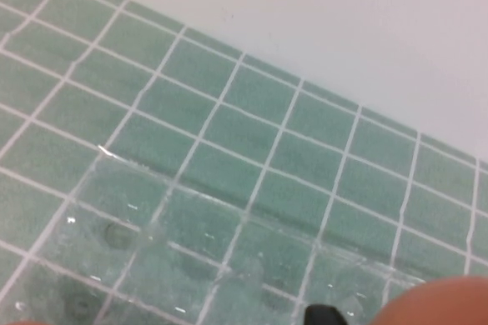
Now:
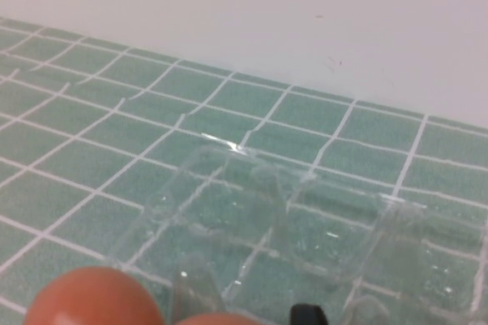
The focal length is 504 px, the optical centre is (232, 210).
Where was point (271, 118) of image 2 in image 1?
[162, 72]
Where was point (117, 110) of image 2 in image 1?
[1, 47]
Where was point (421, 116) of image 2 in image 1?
[297, 81]
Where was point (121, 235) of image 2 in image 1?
[21, 219]
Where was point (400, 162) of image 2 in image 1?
[272, 138]
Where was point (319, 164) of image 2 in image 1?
[204, 137]
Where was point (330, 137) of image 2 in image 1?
[216, 101]
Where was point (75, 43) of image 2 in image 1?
out of view
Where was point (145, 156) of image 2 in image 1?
[37, 117]
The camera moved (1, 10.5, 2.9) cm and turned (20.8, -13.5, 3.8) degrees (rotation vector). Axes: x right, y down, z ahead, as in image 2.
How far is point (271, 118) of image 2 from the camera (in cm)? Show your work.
Match in image 1: (162, 72)
Lens distortion: small
With the camera's turn undone = (162, 72) rotated by (-20.8, 13.5, -3.8) degrees = (280, 260)
Shift in y = 260 − 118 = 142 px
Pixels from centre = 260 − 210 = 50 px
Depth = (focal length × move down − pixels from centre × move ahead) / shift = (504 × 10.5 − 50 × 2.9) / 142 = (5292 − 145) / 142 = 5147 / 142 = 36.2 cm
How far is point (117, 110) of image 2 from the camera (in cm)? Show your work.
Match in image 1: (1, 47)
Lens distortion: small
With the camera's turn undone = (1, 47) rotated by (-20.8, 13.5, -3.8) degrees = (137, 251)
Shift in y = 251 − 110 = 141 px
Pixels from centre = 251 − 210 = 41 px
Depth = (focal length × move down − pixels from centre × move ahead) / shift = (504 × 10.5 − 41 × 2.9) / 141 = (5292 − 118.9) / 141 = 5173.1 / 141 = 36.7 cm
